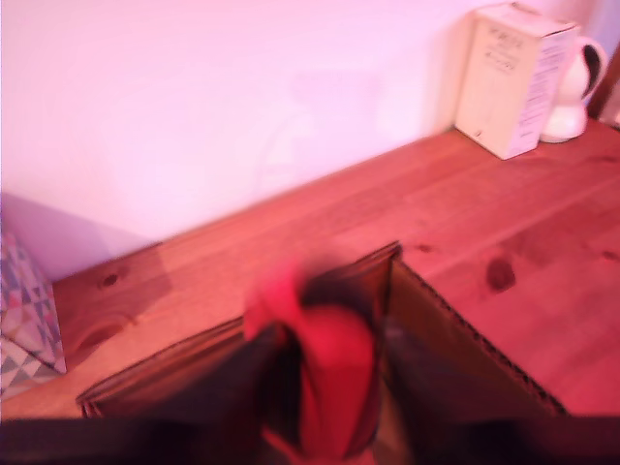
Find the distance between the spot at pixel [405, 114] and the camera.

49.4 cm

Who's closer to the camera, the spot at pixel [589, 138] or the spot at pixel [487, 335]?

the spot at pixel [487, 335]

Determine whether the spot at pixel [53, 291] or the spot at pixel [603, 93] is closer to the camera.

the spot at pixel [53, 291]

